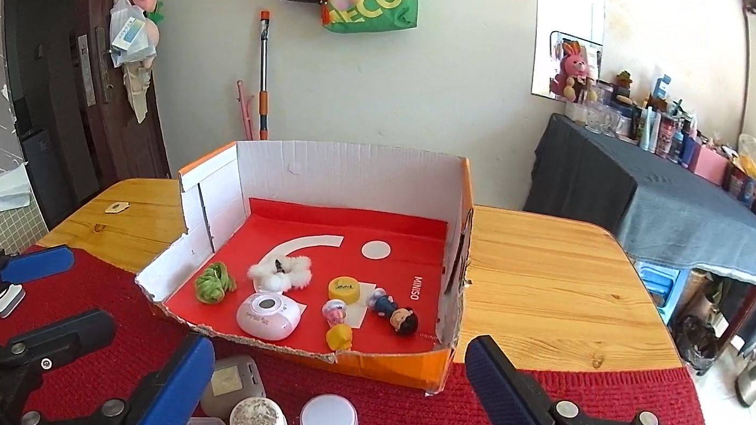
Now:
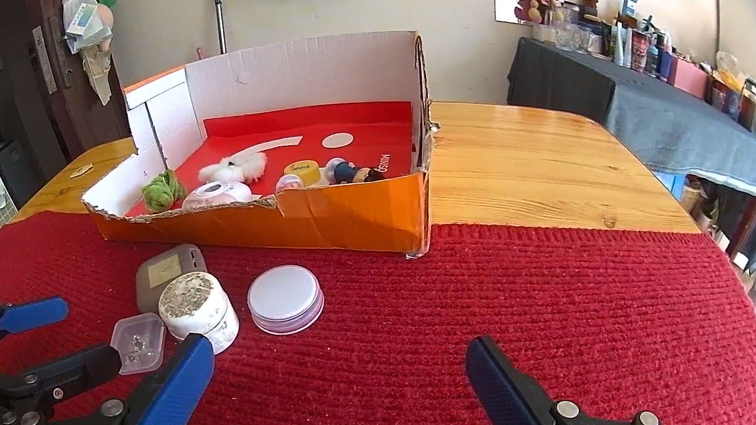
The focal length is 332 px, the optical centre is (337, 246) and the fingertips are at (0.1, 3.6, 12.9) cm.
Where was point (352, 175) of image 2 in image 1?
[390, 312]
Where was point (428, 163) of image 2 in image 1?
[458, 336]
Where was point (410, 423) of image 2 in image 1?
out of view
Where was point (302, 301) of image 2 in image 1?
out of view
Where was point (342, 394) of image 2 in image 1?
out of view
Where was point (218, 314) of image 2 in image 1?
out of view
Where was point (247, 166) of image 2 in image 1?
[295, 276]
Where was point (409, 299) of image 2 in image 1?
out of view
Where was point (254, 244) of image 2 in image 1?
[303, 364]
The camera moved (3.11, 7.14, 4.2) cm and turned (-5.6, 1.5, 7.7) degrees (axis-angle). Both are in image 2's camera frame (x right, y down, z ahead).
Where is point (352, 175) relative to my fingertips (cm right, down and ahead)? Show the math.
Match in image 1: (390, 312)
Lens distortion: small
With the camera's turn undone = (390, 312) rotated by (5.6, -1.5, -7.7) degrees = (387, 272)
Disparity in y = 272 − 175 = 97 px
Pixels from centre = 272 − 246 = 26 px
Depth = (focal length × move down − pixels from centre × move ahead) / disparity = (332 × 7.14 − 26 × 4.2) / 97 = (2370.48 − 109.2) / 97 = 2261.28 / 97 = 23.3 cm
Right of the camera = (x − centre x) × depth / focal length = (352 − 337) × 23.3 / 332 = 1.1 cm
Down from the camera = (y − centre y) × depth / focal length = (175 − 246) × 23.3 / 332 = -5.0 cm
From the fingertips = (right, down, depth) − fingertips = (1.1, -5.0, 23.3) − (0.1, 3.6, 12.9) = (1.0, -8.6, 10.4) cm
Between the fingers? no
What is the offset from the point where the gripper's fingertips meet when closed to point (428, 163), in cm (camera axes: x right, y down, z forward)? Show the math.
Match in image 1: (458, 336)
Lens distortion: too large to triangulate
Depth ≈ 16.3 cm
Right of the camera ≈ 4.7 cm
Down from the camera ≈ -4.3 cm
From the fingertips = (right, down, depth) − fingertips = (4.7, -4.3, 16.3) − (0.1, 3.6, 12.9) = (4.6, -7.9, 3.4) cm
Between the fingers? no
